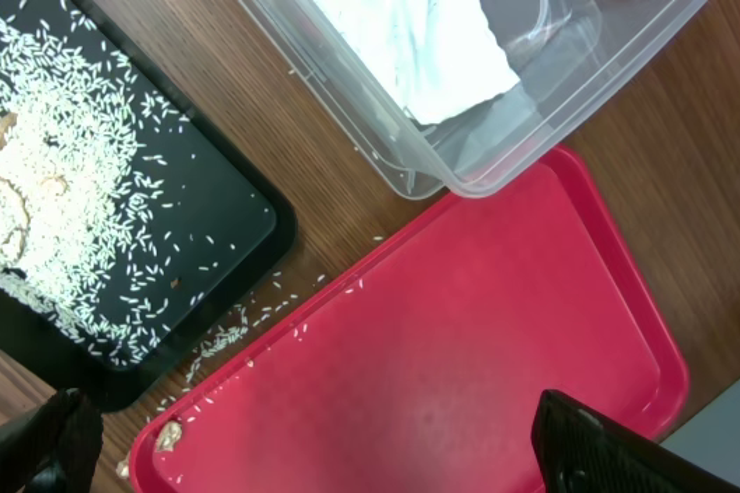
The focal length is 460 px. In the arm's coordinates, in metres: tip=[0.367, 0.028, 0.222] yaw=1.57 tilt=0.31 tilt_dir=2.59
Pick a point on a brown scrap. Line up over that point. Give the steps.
Brown scrap: at (6, 121)
Going straight down, the gripper lands at: (261, 236)
Offset right in the image ≈ -0.156 m
Offset up in the image ≈ 0.076 m
Image right, in the arm's axes = (cos(yaw), sin(yaw)) = (cos(1.57), sin(1.57)) = (0.001, 1.000)
Image up, in the arm's axes = (-sin(yaw), cos(yaw)) = (-1.000, 0.001)
Move = offset right × image right + offset up × image up = -0.156 × (0.001, 1.000) + 0.076 × (-1.000, 0.001) = (-0.076, -0.156) m
Goal = tip + move = (0.367, 0.028) + (-0.076, -0.156) = (0.291, -0.128) m
Length of the move = √((-0.076)² + (-0.156)²) = 0.174 m
Lined up before the move (within 0.02 m)? 0.174 ≥ 0.02, so no
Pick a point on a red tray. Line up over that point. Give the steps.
Red tray: at (370, 406)
Going straight down, the gripper lands at: (261, 236)
Offset right in the image ≈ 0.085 m
Offset up in the image ≈ -0.141 m
Image right, in the arm's axes = (cos(yaw), sin(yaw)) = (cos(1.57), sin(1.57)) = (0.001, 1.000)
Image up, in the arm's axes = (-sin(yaw), cos(yaw)) = (-1.000, 0.001)
Move = offset right × image right + offset up × image up = 0.085 × (0.001, 1.000) + (-0.141) × (-1.000, 0.001) = (0.141, 0.085) m
Goal = tip + move = (0.367, 0.028) + (0.141, 0.085) = (0.508, 0.113) m
Length of the move = √(0.141² + 0.085²) = 0.165 m
Lined up before the move (within 0.02 m)? 0.165 ≥ 0.02, so no
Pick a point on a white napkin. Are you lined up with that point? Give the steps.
White napkin: at (423, 41)
Going straight down, the gripper lands at: (261, 236)
Offset right in the image ≈ 0.105 m
Offset up in the image ≈ 0.130 m
Image right, in the arm's axes = (cos(yaw), sin(yaw)) = (cos(1.57), sin(1.57)) = (0.001, 1.000)
Image up, in the arm's axes = (-sin(yaw), cos(yaw)) = (-1.000, 0.001)
Move = offset right × image right + offset up × image up = 0.105 × (0.001, 1.000) + 0.130 × (-1.000, 0.001) = (-0.130, 0.105) m
Goal = tip + move = (0.367, 0.028) + (-0.130, 0.105) = (0.237, 0.133) m
Length of the move = √((-0.130)² + 0.105²) = 0.167 m
Lined up (within 0.02 m)? 0.167 ≥ 0.02, so no
